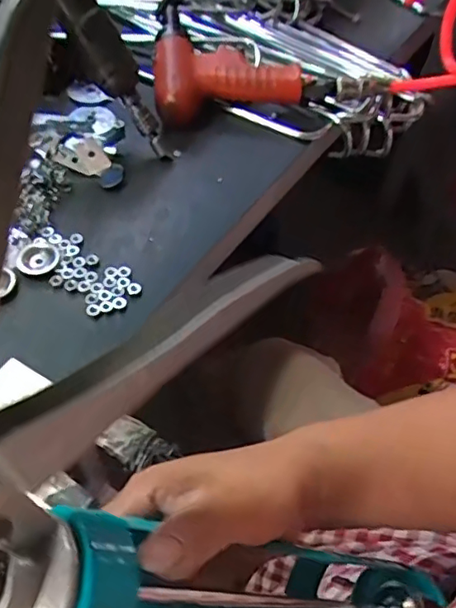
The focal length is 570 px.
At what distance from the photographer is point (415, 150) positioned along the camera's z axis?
1266mm

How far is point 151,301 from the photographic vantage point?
45.0cm

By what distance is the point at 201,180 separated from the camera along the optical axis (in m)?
0.534

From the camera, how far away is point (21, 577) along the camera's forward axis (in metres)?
0.171

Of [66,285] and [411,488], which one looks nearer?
[411,488]

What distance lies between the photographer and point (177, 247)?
48.6 centimetres

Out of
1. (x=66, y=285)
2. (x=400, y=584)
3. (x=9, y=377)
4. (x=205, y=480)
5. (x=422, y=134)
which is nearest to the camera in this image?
(x=205, y=480)

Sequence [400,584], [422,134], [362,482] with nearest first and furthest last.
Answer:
1. [362,482]
2. [400,584]
3. [422,134]

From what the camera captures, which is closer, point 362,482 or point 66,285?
point 362,482

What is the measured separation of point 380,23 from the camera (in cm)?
80.4

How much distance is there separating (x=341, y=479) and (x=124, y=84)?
410mm

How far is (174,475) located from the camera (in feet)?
0.799

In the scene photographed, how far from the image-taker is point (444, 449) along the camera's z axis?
0.312 metres

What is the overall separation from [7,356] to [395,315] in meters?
0.693

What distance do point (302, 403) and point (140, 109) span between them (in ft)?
1.065

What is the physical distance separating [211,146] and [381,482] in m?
0.386

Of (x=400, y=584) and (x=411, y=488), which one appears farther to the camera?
(x=400, y=584)

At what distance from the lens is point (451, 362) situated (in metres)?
0.949

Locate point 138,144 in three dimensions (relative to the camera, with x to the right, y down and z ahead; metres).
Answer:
(-0.085, -0.148, 0.553)

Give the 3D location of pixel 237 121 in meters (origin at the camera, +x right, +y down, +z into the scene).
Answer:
(0.008, -0.183, 0.608)

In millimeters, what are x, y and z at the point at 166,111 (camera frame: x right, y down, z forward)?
(-60, -181, 565)

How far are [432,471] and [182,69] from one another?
43.4 cm

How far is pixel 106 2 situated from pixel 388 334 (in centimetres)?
62.2
